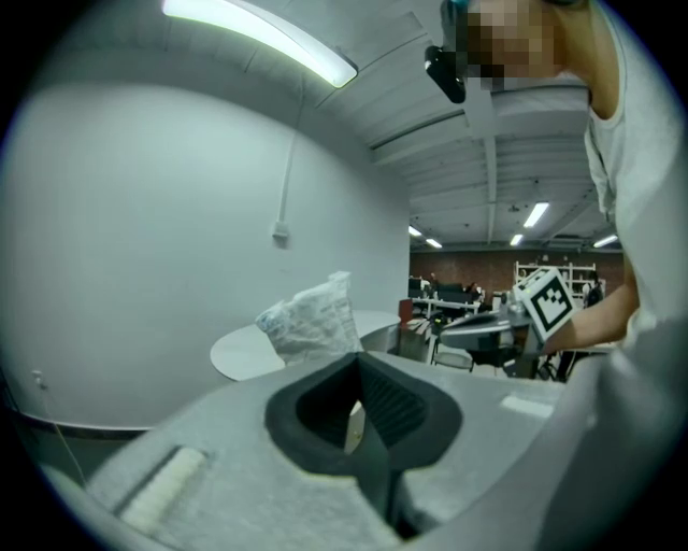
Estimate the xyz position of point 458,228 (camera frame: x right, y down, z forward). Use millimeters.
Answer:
(2852, -1150, 3840)

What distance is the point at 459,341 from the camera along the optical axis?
19.6 cm

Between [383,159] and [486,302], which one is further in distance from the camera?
[486,302]

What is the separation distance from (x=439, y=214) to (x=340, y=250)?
3.060 meters

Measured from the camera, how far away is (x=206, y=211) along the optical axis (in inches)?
25.94

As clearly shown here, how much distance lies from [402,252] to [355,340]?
7.161ft

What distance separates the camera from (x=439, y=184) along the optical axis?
2221 mm

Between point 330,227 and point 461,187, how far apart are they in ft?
7.586

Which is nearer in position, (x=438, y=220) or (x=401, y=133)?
(x=401, y=133)

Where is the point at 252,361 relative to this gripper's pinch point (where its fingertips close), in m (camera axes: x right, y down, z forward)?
(-0.357, 0.259, 0.357)

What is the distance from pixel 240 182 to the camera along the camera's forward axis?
0.773 metres

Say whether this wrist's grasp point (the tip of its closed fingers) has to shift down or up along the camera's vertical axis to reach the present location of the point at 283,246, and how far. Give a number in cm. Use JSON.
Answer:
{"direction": "up", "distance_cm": 21.2}

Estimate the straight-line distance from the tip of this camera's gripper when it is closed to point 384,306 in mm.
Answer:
1823

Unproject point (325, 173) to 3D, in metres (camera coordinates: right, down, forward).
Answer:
(-0.227, -0.809, 1.214)

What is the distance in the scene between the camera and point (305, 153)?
1.070 metres

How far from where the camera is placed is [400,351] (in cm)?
200.3

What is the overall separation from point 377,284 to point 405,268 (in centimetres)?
71.1

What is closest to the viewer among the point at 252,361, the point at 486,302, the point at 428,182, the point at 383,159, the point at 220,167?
the point at 252,361

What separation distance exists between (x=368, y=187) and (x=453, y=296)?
3162 millimetres

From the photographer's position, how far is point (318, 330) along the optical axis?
4.62 inches

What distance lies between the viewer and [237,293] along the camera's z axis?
0.796m

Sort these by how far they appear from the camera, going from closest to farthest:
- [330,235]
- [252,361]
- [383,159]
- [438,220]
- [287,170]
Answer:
1. [252,361]
2. [287,170]
3. [330,235]
4. [383,159]
5. [438,220]

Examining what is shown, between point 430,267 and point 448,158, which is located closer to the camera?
point 448,158

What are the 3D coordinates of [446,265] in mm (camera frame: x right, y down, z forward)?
(2965, -190, 4687)

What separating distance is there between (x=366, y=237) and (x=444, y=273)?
420.5cm

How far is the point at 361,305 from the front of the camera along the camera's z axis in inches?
61.59

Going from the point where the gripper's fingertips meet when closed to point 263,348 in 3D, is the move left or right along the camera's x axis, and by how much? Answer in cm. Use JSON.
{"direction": "left", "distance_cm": 36.7}
